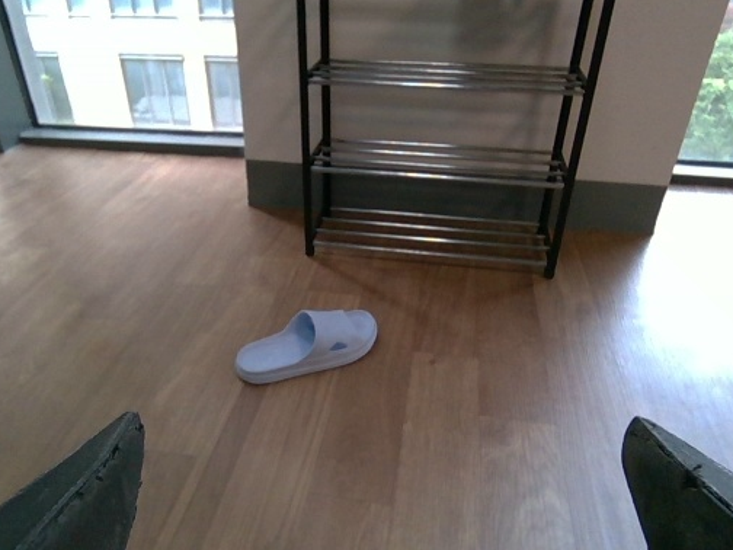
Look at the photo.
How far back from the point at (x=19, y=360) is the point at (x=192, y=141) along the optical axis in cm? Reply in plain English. Just about 85.0 cm.
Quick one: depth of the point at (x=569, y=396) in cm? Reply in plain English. Somewhere near 85.4 cm.
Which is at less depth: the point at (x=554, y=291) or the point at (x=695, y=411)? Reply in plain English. the point at (x=695, y=411)
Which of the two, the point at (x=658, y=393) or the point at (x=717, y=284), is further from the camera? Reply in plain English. The point at (x=717, y=284), it's more distant.
